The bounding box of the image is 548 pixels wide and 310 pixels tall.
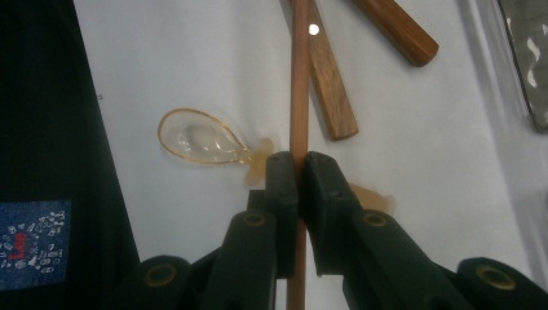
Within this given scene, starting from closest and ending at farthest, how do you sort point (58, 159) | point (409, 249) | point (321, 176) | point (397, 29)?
point (409, 249) < point (321, 176) < point (397, 29) < point (58, 159)

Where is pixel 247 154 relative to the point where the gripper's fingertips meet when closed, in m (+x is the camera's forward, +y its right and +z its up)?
(0.043, -0.023, 0.007)

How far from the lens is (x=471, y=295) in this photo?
5.0 centimetres

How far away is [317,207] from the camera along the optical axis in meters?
0.075

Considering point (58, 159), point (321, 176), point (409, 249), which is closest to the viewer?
point (409, 249)

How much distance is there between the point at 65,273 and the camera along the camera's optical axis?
174 mm

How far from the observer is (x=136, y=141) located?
15.6 centimetres

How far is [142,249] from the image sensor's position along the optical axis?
0.509 ft

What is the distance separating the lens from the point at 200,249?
15.7cm

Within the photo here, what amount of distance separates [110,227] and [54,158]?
5.6cm

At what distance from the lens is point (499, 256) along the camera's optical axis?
0.546 ft

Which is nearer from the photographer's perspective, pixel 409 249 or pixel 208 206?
pixel 409 249

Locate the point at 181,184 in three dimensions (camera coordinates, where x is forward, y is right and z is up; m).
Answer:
(0.157, -0.051, -0.016)

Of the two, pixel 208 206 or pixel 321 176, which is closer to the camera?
pixel 321 176

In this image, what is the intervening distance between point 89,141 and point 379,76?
18.5 centimetres

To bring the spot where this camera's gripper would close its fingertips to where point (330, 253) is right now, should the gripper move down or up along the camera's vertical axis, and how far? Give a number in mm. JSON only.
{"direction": "down", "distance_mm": 19}

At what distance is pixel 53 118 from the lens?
6.86 inches

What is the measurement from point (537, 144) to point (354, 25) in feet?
0.432

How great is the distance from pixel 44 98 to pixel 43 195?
0.060 meters

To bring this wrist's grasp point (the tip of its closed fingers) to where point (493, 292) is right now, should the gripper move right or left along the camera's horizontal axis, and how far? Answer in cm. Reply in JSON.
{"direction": "right", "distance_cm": 2.9}

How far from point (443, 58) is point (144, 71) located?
0.175 metres

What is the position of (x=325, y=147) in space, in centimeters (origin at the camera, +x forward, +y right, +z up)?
(16.2, 3.0, 0.4)

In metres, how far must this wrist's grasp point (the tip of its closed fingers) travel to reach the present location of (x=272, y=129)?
0.053

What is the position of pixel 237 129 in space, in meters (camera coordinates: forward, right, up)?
(0.159, -0.021, 0.014)

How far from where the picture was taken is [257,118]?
0.160 meters

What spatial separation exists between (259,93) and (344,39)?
0.195 feet

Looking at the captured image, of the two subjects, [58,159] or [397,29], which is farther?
[58,159]
